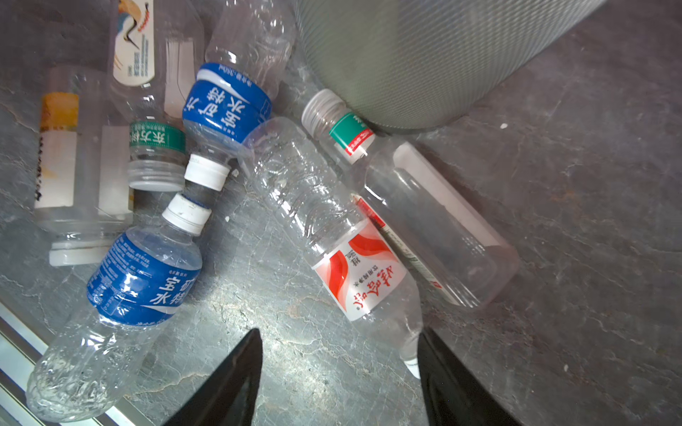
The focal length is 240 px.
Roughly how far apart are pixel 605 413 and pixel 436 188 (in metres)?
0.27

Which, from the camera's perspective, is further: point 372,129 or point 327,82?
point 372,129

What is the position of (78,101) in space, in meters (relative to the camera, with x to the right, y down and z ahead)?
(-0.203, -0.077, 0.187)

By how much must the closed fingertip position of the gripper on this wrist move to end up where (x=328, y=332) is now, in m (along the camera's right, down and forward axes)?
(-0.007, 0.062, 0.135)

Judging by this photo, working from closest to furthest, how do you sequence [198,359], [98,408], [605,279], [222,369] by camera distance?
[222,369] → [98,408] → [198,359] → [605,279]

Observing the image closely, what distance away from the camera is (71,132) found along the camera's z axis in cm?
18.4

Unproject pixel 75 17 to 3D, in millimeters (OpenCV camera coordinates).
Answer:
(-277, -188, 253)

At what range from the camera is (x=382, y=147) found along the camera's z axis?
0.20 m

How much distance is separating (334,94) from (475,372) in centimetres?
27.9

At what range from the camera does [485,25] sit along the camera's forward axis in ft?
0.40

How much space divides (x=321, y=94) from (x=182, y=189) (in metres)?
0.15

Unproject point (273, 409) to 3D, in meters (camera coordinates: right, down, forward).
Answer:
(-0.058, 0.176, 0.221)

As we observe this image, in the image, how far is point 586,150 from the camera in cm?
25.7

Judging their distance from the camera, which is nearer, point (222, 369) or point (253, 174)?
point (222, 369)

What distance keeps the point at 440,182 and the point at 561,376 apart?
8.83 inches

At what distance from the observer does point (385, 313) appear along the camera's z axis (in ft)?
0.57

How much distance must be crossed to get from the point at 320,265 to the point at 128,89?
0.655ft

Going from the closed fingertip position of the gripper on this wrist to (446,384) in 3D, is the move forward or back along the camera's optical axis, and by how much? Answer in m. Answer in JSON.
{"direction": "back", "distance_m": 0.024}

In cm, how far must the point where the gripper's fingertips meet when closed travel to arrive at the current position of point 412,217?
11.7

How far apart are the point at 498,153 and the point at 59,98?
0.39 meters

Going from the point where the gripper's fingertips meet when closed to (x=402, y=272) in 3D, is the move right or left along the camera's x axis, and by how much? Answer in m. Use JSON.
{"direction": "right", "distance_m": 0.051}

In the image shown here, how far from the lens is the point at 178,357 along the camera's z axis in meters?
0.22

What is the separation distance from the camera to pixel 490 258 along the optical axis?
177 millimetres

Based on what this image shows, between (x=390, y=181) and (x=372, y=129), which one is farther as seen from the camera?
(x=372, y=129)

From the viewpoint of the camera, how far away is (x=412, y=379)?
0.749 feet

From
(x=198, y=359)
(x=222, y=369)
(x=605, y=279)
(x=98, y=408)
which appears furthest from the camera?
(x=605, y=279)

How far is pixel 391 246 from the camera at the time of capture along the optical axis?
20.5 cm
